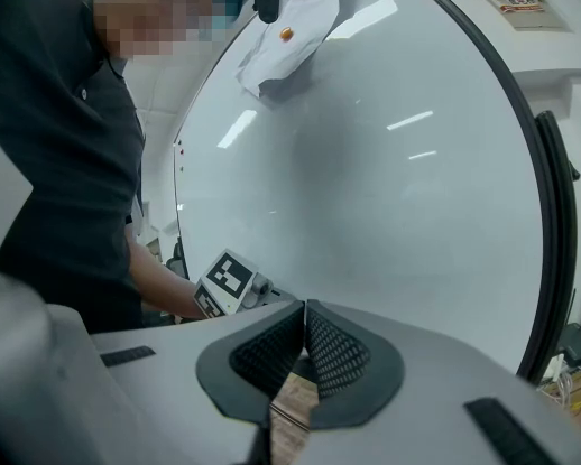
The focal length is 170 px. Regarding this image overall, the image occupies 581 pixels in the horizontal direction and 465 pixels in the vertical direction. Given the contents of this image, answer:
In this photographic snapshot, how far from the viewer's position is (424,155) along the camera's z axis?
12.9 cm

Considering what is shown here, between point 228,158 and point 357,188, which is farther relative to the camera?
point 228,158

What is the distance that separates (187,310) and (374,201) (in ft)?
1.119

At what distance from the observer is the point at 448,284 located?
0.131 metres

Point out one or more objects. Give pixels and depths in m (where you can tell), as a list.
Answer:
- crumpled white sheet (293, 37)
- whiteboard (377, 160): 0.165 m

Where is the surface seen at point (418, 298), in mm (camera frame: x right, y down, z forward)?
(143, 78, 155)

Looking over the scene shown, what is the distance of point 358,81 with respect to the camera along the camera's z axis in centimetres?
15.5

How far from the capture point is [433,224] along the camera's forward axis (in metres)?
0.136

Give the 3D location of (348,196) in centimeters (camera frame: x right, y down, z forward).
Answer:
(7.1, -4.4, 19.8)

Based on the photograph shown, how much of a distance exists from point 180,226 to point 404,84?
1.093 metres

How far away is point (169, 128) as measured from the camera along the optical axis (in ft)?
7.824

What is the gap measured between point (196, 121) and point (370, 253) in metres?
0.765

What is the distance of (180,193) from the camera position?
811mm

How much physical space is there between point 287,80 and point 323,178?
0.650 ft

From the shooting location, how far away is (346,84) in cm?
16.7

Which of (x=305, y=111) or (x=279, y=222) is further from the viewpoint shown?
(x=279, y=222)

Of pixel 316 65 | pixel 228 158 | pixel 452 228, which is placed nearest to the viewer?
pixel 452 228

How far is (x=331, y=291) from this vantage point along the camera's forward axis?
0.788 feet
